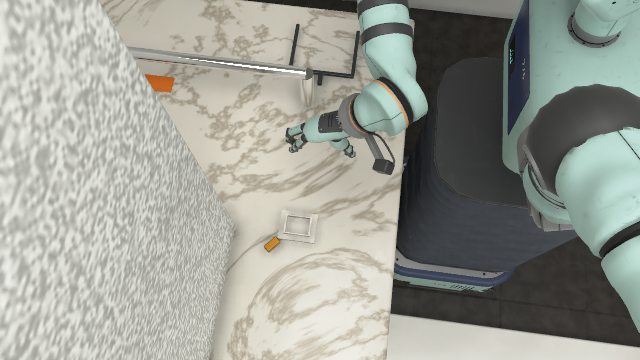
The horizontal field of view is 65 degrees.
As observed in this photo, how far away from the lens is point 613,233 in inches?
12.04

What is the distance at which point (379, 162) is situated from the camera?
27.61 inches

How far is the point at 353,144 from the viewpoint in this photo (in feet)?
3.371

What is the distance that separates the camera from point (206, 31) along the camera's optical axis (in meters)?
1.117

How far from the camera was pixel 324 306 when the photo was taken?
36.21 inches

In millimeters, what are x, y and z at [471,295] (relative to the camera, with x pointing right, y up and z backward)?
(535, -408, -1787)

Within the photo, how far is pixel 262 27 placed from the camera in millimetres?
1121

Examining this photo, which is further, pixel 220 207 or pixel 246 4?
pixel 246 4

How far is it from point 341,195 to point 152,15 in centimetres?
59.3

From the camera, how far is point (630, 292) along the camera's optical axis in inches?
11.63

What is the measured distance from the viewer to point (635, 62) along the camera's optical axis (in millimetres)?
673

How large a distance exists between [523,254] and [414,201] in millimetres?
338

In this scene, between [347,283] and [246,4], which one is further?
[246,4]

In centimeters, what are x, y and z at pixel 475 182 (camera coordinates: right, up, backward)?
(29.8, -0.5, -96.9)

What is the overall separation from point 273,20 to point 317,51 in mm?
127

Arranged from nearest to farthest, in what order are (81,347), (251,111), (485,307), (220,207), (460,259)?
(81,347) → (220,207) → (251,111) → (460,259) → (485,307)

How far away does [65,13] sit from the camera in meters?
0.327

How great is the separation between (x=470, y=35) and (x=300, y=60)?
130.8 centimetres

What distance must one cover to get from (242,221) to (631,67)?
26.70 inches

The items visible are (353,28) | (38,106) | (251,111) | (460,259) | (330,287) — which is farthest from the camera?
(460,259)

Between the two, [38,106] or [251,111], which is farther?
[251,111]

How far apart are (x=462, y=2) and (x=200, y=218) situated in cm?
179.4

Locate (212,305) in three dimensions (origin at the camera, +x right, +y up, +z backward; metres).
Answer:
(-0.183, -0.214, -0.861)
